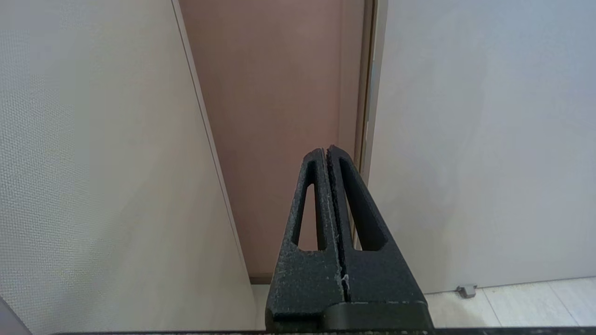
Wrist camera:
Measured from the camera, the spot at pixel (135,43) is 0.317 metres away.
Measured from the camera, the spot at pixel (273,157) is 0.694 metres away.
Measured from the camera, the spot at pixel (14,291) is 0.184 metres away.
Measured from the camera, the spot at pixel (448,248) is 0.760 metres away.
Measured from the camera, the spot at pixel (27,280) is 0.192 metres away.
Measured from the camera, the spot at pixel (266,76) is 0.579 metres away.
